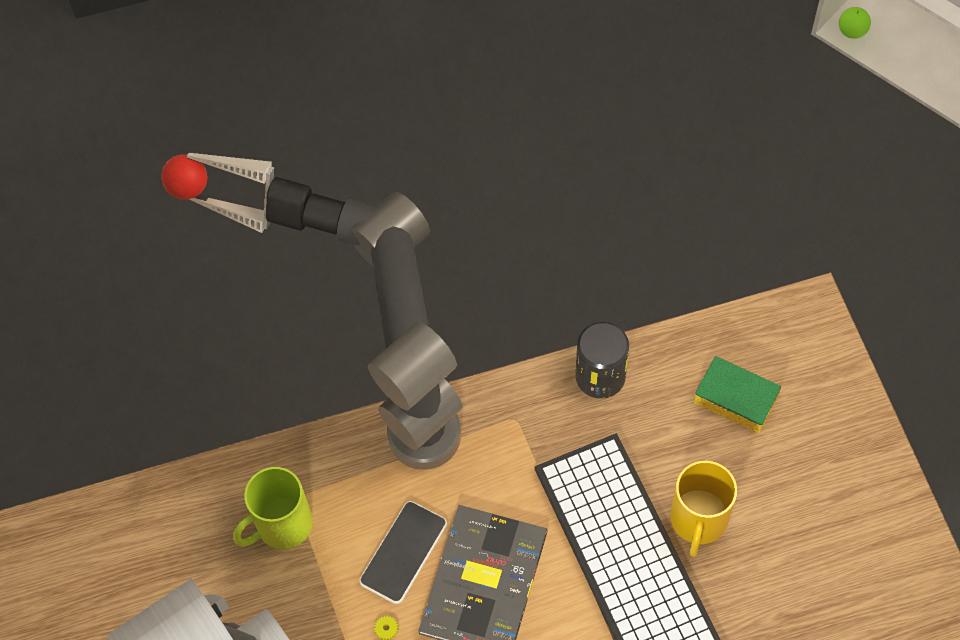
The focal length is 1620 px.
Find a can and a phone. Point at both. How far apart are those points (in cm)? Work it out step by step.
Can: at (601, 360), depth ≈ 228.2 cm
Phone: at (403, 552), depth ≈ 226.7 cm
Gap across the image ≈ 38.7 cm
Depth gap = 228.2 - 226.7 = 1.5 cm
Total distance = √(gap across the image² + depth gap²) = √(38.7² + 1.5²) = 38.7 cm
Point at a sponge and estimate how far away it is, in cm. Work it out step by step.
Pixel: (737, 394)
Opposite edges: (703, 378), (770, 409)
Apparent size = √((770 - 703)² + (409 - 378)²) = 74 px
Actual size ≈ 10.5 cm
Distance = focal length × actual size / apparent size = 1620 × 10.5 / 74 = 229.9 cm
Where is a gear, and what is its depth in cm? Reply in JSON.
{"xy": [384, 623], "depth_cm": 222.2}
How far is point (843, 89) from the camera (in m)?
3.47
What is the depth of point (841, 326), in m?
2.42
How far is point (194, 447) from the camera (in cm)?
313.3
